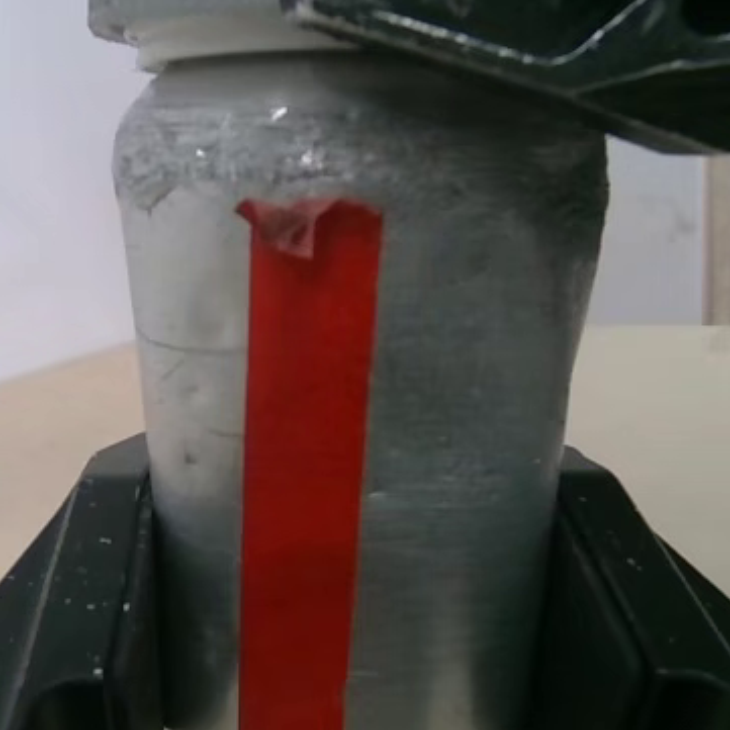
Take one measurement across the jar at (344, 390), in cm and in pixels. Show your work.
Actual span ≈ 3.6 cm
Opposite edges: (144, 405), (569, 374)
Apparent span = √((569 - 144)² + (405 - 374)²) = 426 px
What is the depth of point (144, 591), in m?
0.070
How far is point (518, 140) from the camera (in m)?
0.058
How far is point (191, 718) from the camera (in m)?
0.079
